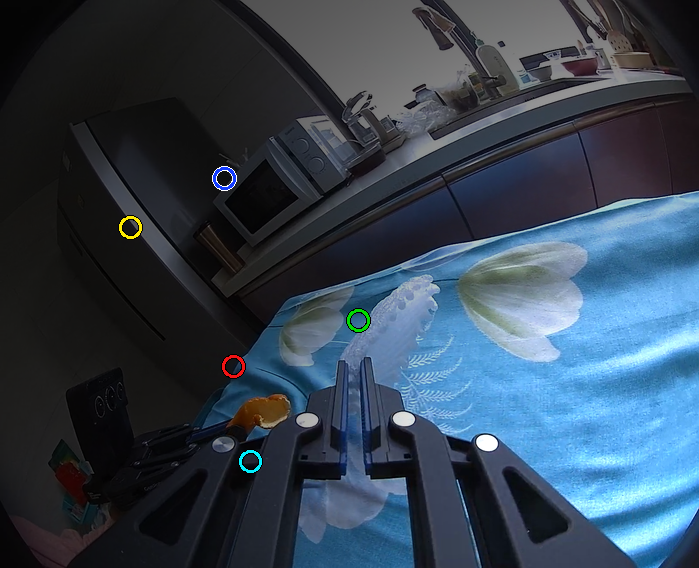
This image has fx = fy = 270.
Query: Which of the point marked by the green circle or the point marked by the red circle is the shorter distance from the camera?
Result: Looking at the point marked by the green circle and the point marked by the red circle, what sits nearer the lens is the point marked by the green circle.
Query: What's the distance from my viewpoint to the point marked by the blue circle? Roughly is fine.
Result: The distance from the camera to the point marked by the blue circle is 1013 mm.
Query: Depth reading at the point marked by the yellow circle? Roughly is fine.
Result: The point marked by the yellow circle appears at a camera distance of 620 mm.
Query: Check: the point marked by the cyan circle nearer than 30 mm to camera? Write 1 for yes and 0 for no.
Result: 0
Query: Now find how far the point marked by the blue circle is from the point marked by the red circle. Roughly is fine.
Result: A straight line from the point marked by the red circle to the point marked by the blue circle would be 816 mm long.
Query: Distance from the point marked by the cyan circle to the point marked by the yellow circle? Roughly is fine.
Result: The real-world distance between the point marked by the yellow circle and the point marked by the cyan circle is approximately 919 mm.
